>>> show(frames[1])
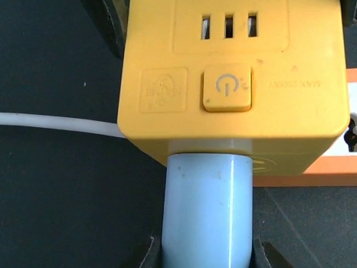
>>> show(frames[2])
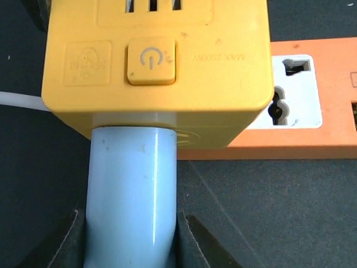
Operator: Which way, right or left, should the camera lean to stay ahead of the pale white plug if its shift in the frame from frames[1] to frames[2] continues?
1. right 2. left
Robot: 2. left
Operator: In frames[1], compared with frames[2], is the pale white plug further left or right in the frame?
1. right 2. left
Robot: 1. right
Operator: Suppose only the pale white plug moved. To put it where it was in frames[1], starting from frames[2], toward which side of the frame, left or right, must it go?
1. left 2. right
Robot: 2. right
